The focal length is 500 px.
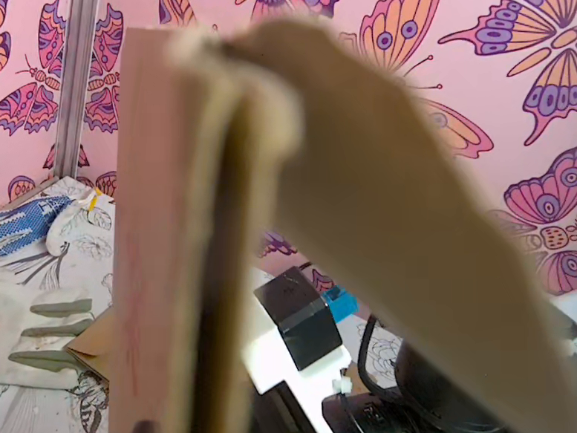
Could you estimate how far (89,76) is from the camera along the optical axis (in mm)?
845

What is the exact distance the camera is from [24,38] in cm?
68.6

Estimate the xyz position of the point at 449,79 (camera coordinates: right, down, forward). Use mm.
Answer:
(205, -176, 733)

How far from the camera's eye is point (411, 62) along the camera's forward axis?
0.73 m

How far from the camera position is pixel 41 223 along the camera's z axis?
73.2 cm

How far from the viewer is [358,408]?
31.0 cm

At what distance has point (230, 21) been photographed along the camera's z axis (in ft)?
2.48

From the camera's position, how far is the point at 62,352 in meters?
0.57

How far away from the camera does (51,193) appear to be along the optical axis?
32.34 inches

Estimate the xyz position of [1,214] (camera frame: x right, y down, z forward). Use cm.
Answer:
(-45.7, -0.1, 72.0)

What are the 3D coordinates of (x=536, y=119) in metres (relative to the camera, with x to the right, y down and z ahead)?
(0.305, -0.122, 0.733)

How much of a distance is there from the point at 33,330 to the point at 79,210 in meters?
0.26

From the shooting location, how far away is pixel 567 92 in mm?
714
